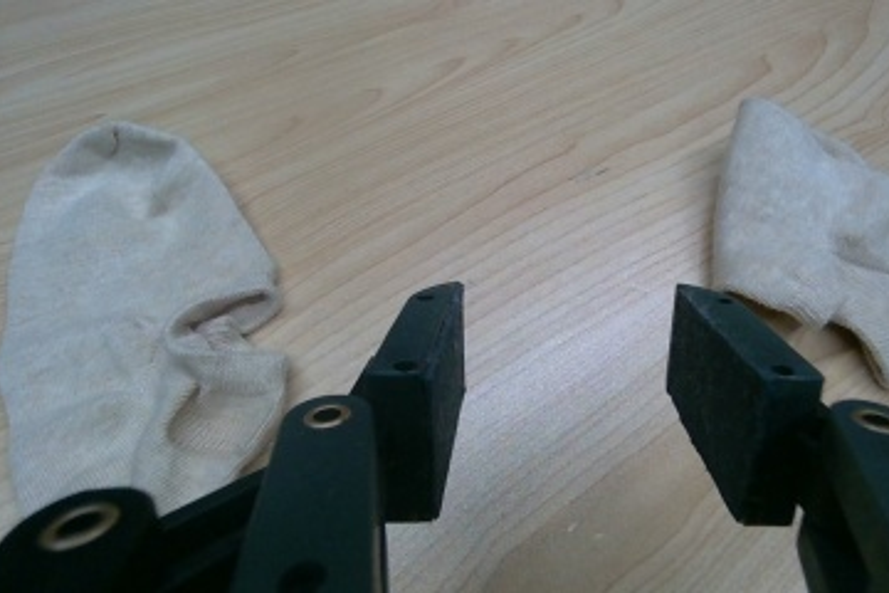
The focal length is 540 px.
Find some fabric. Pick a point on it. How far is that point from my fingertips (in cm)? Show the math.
Where the fingertips would meet: at (562, 332), depth ≈ 11.4 cm
Fabric: at (144, 391), depth ≈ 15.8 cm
Forward = object depth - fingertip depth = 15.8 - 11.4 = 4.4 cm
Right of the fingertips ≈ -12.0 cm
Down from the fingertips ≈ 2.1 cm
Total distance = √(forward² + right² + down²) = √(4.4² + (-12.0)² + 2.1²) = 13.0 cm
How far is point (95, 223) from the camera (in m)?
0.20
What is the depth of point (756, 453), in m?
0.07
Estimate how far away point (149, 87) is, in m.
0.27
